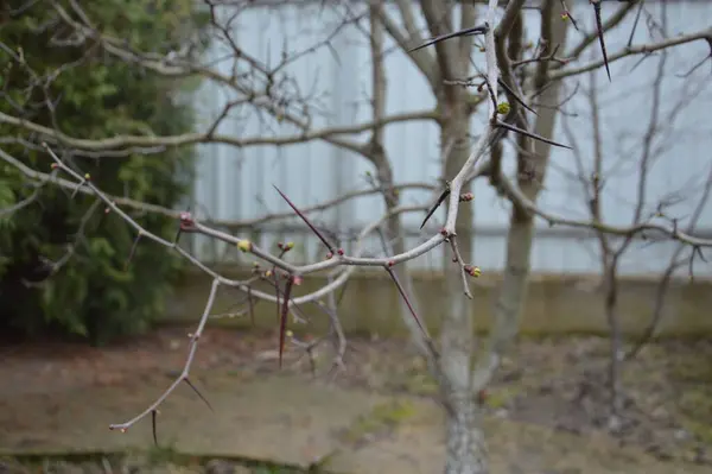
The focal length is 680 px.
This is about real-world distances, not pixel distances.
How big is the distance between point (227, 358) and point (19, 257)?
69.7 inches

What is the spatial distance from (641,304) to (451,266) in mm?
3365

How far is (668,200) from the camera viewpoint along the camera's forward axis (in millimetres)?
3080

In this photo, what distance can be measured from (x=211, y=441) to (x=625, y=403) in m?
2.62

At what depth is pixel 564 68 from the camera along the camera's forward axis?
2680mm

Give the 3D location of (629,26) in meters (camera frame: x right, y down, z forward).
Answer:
(2.02, -1.55, 5.00)

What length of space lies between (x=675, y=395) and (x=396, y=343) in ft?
7.69

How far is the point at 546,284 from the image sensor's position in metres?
6.04

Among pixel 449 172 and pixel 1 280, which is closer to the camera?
pixel 449 172

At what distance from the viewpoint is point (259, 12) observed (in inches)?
257

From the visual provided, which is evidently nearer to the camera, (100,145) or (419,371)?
(100,145)

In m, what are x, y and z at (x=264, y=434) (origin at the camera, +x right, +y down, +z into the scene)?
(-0.54, 1.16, 3.99)

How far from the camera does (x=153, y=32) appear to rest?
525 cm

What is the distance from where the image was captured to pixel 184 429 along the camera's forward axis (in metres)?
3.97

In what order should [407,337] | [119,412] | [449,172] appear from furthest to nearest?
[407,337] > [119,412] > [449,172]

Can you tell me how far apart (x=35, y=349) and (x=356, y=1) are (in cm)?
359

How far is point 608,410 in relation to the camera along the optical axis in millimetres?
4293

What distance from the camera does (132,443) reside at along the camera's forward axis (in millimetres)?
3686

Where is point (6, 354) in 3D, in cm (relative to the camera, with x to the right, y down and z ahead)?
(-254, 85, 491)

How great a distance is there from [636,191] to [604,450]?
112 inches

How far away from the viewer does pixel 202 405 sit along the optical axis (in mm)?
4375

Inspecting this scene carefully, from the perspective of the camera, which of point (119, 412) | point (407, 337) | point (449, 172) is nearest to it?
point (449, 172)

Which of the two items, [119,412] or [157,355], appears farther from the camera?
[157,355]
